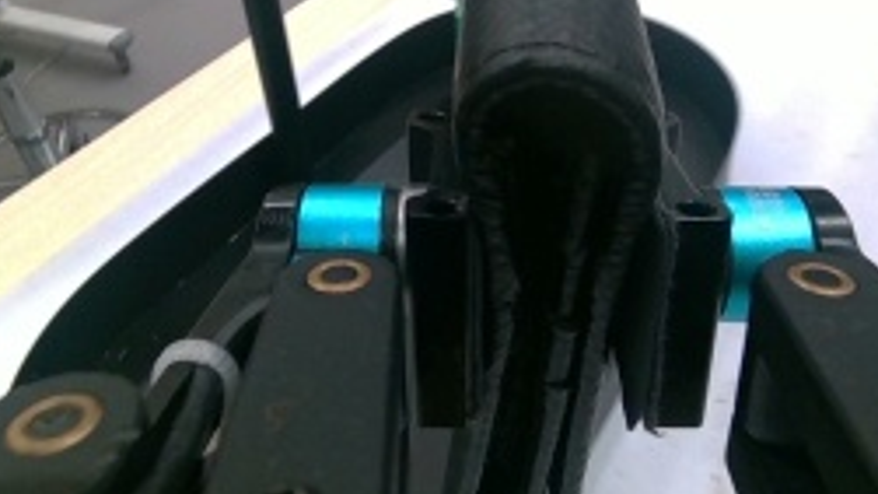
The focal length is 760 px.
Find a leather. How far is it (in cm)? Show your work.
Position in the image: (557, 110)
Endpoints: (460, 150), (660, 158)
Apparent size = sqrt((660 - 460)^2 + (158 - 150)^2) = 200 px
True size ≈ 2.0 cm
Distance from the camera = focal length * true size / apparent size = 760 * 2.0 / 200 = 7.6 cm
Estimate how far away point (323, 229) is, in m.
0.087
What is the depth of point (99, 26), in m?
1.616
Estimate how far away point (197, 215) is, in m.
0.266
